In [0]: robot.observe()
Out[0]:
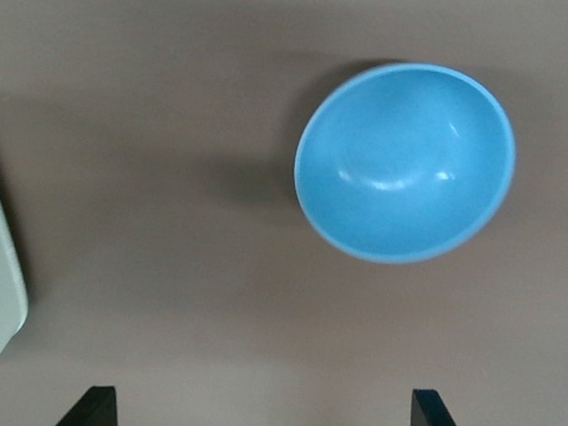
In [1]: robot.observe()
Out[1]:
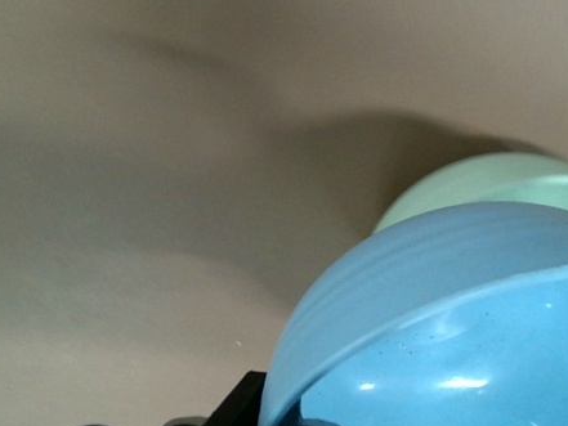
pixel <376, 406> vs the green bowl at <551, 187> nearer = Pixel <376, 406>.
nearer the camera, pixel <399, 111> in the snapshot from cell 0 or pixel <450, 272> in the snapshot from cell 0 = Pixel <399, 111> in the snapshot from cell 0.
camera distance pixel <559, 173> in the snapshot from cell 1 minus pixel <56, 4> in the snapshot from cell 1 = 0.029 metres.
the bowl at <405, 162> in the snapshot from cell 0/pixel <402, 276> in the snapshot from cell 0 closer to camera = The bowl at <405, 162> in the snapshot from cell 0.
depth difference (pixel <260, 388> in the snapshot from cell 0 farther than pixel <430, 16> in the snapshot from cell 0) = 0.180 metres.
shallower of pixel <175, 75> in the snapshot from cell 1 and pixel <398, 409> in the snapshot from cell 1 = Pixel <398, 409> in the snapshot from cell 1.
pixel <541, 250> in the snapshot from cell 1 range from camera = 0.100 metres.
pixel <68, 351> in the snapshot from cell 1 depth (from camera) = 0.299 metres.
